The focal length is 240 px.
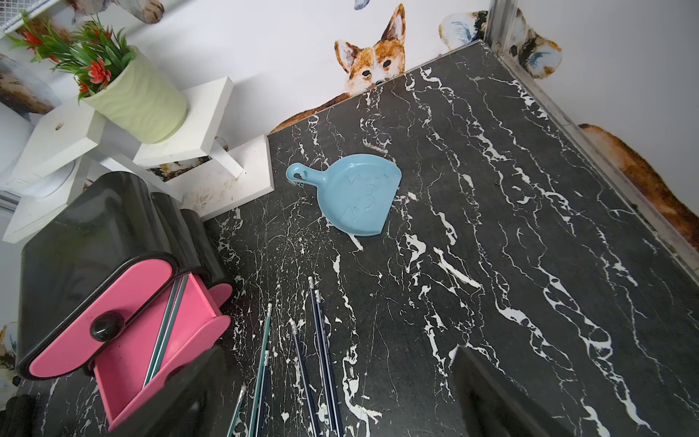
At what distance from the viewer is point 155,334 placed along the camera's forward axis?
35.6cm

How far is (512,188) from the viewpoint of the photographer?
0.36 meters

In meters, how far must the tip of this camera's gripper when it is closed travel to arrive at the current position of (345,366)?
0.27

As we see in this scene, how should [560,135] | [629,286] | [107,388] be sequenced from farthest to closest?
1. [560,135]
2. [107,388]
3. [629,286]

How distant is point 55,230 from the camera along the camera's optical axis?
0.35 m

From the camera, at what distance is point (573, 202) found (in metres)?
0.32

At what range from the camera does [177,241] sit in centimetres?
36.8

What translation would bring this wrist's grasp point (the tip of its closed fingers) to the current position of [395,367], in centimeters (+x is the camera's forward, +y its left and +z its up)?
(21.7, -7.2, -12.3)

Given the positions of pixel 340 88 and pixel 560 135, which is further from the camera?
pixel 340 88

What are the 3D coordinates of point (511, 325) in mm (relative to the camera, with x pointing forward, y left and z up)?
(293, -207, -116)

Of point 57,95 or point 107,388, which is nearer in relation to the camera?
point 107,388

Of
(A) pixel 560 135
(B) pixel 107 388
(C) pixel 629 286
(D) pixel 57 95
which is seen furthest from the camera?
(D) pixel 57 95

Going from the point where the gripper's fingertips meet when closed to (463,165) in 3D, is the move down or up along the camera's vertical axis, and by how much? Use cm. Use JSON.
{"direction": "up", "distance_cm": 13.5}

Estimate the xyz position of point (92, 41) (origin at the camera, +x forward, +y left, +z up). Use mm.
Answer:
(311, 315, 215)

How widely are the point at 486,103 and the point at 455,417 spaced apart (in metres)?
0.45

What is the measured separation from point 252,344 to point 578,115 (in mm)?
633

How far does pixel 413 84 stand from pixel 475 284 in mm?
386

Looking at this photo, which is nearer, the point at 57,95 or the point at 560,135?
the point at 560,135

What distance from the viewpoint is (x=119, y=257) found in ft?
0.92

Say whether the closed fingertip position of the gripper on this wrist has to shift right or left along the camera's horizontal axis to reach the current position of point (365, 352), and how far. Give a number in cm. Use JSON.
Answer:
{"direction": "right", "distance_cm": 3.5}

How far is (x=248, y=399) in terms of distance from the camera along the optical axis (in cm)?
35.3

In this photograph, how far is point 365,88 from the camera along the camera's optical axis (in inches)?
22.28

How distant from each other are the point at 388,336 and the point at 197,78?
0.57 meters

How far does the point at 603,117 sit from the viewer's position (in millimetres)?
367

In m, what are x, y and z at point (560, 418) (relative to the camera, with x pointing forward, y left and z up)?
(0.250, -0.227, -0.187)

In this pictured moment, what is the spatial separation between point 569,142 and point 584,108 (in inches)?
3.49

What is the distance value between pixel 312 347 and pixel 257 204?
28.2cm
